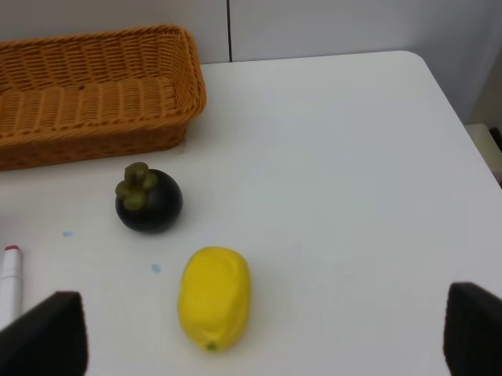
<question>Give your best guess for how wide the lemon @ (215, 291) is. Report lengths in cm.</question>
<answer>~5.5 centimetres</answer>
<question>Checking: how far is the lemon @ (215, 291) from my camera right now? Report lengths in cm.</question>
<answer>~36.4 centimetres</answer>
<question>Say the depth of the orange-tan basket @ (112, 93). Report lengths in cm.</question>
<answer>~61.1 centimetres</answer>
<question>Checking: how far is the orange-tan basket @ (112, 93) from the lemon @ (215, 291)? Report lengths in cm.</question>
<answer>~35.3 centimetres</answer>
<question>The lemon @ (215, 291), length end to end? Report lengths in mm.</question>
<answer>~81 millimetres</answer>
